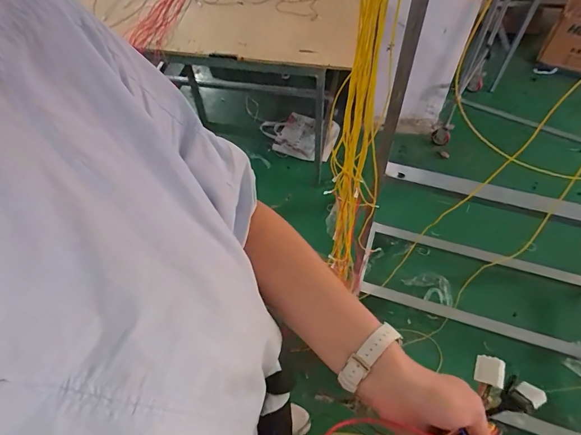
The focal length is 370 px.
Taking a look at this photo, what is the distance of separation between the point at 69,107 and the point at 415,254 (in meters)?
1.51

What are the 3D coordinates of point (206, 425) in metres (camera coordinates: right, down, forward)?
(-0.054, 0.132, 0.232)

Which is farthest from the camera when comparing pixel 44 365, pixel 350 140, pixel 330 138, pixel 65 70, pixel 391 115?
pixel 330 138

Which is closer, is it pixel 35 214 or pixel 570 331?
pixel 35 214

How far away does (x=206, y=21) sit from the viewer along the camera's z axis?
143.1cm

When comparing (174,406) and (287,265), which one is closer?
(174,406)

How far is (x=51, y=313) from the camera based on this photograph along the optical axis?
0.570 ft

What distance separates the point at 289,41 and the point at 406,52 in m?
0.73

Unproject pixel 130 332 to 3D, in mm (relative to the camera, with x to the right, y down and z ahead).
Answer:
(-89, 64, 204)

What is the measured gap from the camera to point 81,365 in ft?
0.61

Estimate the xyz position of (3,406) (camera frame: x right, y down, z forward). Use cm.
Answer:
(-12.2, 8.0, 15.5)

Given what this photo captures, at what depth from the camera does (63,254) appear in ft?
0.60

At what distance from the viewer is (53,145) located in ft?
0.62

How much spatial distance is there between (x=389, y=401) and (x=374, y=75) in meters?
0.42

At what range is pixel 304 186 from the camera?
1.79 m

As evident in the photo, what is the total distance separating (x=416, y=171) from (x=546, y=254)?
3.498ft

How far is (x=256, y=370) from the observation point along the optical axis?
11.36 inches

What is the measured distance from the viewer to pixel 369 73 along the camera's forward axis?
0.54 metres

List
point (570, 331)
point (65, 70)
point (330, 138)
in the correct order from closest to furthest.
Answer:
point (65, 70)
point (570, 331)
point (330, 138)

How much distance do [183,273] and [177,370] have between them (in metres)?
0.06

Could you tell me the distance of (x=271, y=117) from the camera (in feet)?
6.30

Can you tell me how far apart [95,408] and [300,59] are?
1.27 meters
